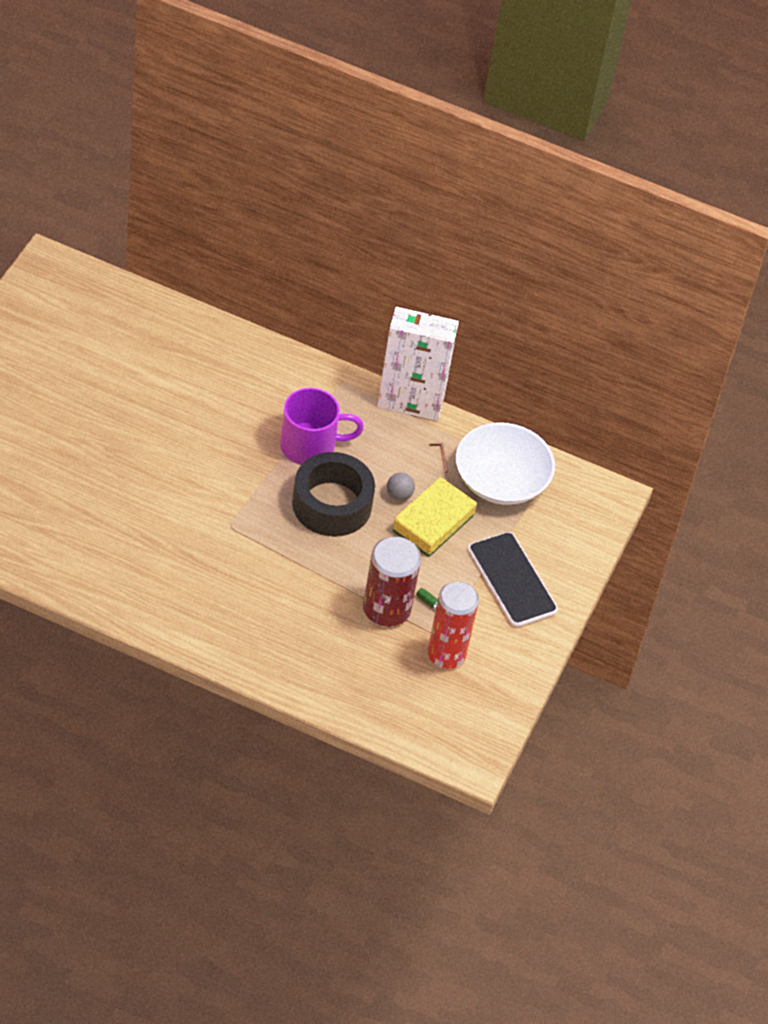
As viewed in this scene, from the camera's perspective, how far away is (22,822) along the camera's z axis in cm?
443.7

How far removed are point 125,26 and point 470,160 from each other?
187.2cm

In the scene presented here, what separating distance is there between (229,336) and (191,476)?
26.6cm

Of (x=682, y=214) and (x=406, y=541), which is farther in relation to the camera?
(x=682, y=214)

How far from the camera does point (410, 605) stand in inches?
140.77

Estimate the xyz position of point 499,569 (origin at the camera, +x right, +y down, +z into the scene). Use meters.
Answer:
(0.158, 0.079, 3.662)

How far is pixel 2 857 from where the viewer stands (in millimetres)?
4393

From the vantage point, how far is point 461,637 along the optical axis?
3.505m

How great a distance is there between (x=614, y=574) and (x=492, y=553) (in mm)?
865

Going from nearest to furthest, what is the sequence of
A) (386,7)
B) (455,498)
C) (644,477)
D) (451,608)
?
(451,608)
(455,498)
(644,477)
(386,7)

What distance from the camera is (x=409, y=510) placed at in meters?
3.681

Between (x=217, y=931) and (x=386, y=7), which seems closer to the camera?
(x=217, y=931)

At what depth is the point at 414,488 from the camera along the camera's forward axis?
3712 millimetres

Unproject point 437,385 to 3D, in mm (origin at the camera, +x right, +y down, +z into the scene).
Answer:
(75, -178, 3763)

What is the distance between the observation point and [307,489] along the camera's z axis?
366.1 cm

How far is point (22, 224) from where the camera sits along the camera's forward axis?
5255 millimetres

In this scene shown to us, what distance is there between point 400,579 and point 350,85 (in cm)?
84.6
